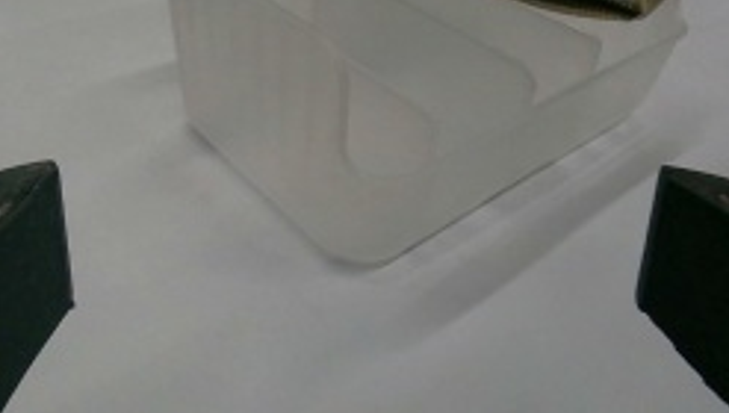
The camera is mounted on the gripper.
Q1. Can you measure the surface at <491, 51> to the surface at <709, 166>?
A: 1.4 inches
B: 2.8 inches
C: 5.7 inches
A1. C

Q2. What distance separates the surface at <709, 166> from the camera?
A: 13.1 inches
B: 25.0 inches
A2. A

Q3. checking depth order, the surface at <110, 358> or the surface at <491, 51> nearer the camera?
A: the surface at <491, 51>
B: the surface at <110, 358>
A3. B

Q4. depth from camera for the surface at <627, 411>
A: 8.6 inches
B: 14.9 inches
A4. A

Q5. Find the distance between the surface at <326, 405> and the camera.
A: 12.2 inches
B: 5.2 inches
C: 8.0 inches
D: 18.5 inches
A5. C

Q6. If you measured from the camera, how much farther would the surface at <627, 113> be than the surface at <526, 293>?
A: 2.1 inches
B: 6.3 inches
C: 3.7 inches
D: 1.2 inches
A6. C

